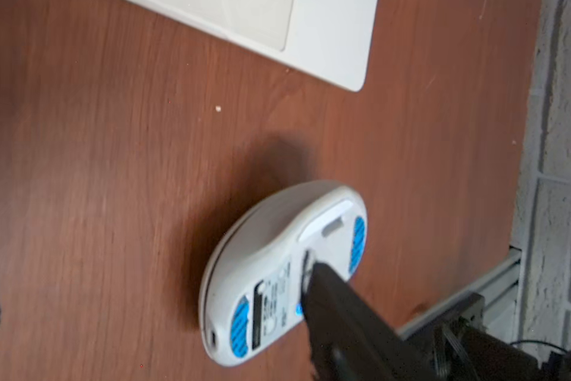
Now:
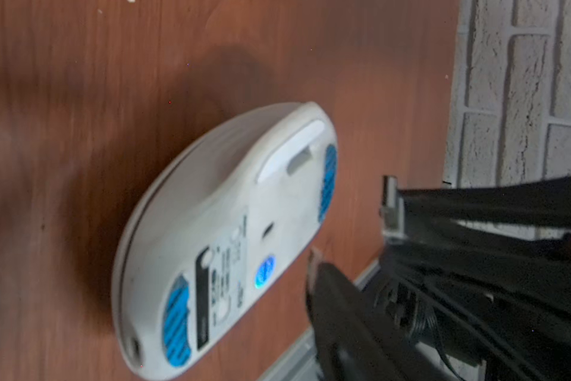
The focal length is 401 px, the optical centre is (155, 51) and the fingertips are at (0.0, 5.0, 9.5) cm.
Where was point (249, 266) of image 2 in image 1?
[291, 299]
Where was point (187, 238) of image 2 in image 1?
[249, 272]
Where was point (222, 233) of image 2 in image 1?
[272, 272]
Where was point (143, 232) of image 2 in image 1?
[221, 264]
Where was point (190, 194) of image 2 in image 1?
[252, 242]
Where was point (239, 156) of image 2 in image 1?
[287, 221]
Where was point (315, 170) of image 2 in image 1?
[346, 235]
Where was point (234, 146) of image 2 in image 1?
[283, 213]
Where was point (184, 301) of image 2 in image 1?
[245, 313]
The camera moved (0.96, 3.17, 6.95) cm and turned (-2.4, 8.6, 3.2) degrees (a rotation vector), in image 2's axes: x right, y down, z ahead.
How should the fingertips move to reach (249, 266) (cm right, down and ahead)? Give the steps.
Same point in image 1: (291, 299)
Lens distortion: small
Without the rotation = (291, 299) rotated by (2.4, -8.6, -3.2) degrees = (236, 261)
Disparity in x = 236 - 249 = -13 px
Pixels from centre = 236 - 155 = 81 px
Depth = (focal length * move right - pixels from centre * move ahead) / disparity = (401 * 0.96 - 81 * 6.95) / (-13) = (384.96 - 562.95) / (-13) = -177.99 / (-13) = 13.7 cm
Right of the camera ~ 3.2 cm
Down from the camera ~ 6.9 cm
From the fingertips = (right, down, depth) - fingertips = (3.2, 6.9, 13.7) - (0.0, 5.0, 9.5) = (3.2, 1.9, 4.2) cm
Between the fingers? no
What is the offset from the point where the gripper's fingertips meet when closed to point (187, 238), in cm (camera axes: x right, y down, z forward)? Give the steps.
Same point in image 1: (249, 272)
Lens distortion: small, but non-square pixels can throw off triangulation
Estimated depth ~ 11.0 cm
Right of the camera ~ 0.9 cm
Down from the camera ~ 4.8 cm
From the fingertips = (right, down, depth) - fingertips = (0.9, 4.8, 11.0) - (0.0, 5.0, 9.5) = (0.9, -0.2, 1.5) cm
Between the fingers? maybe
